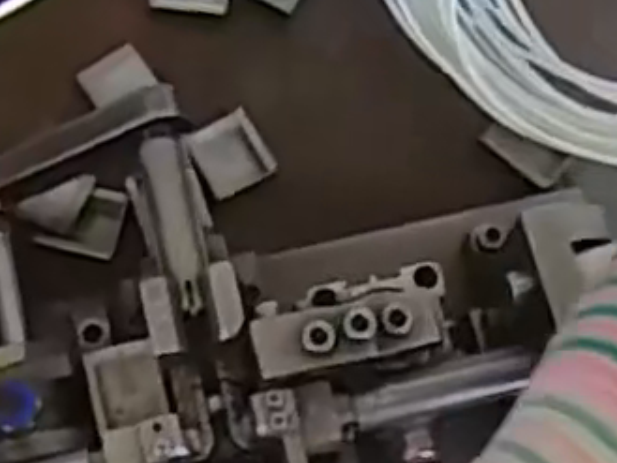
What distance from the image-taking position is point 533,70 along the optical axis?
0.41m

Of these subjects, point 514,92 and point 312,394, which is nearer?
point 312,394

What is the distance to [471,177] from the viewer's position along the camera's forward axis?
1.463 ft

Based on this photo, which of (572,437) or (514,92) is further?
(514,92)

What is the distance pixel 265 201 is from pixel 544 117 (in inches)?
4.21

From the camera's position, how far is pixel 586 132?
0.41m

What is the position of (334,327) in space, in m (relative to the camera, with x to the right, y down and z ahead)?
(0.008, 0.028, 0.337)

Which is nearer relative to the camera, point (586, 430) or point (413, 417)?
point (586, 430)

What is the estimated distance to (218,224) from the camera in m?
0.44

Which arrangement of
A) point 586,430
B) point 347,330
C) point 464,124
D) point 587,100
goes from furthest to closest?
point 464,124 > point 587,100 > point 347,330 > point 586,430

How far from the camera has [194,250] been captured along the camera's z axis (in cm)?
36.9

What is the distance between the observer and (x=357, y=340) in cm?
33.8

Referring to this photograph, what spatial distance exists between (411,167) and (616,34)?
0.09m

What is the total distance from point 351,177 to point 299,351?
0.12 meters

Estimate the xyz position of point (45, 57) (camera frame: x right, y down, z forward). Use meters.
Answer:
(-0.101, -0.067, 0.448)

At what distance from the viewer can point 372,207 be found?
0.44 m

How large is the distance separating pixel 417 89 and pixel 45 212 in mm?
149

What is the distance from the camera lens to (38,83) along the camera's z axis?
450 millimetres

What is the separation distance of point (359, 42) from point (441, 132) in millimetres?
49

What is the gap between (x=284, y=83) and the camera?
0.46 metres

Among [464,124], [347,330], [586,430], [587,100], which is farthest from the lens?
[464,124]

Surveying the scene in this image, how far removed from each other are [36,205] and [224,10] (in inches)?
4.35

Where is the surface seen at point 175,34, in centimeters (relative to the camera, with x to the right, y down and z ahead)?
(-5.3, -7.8, 46.1)
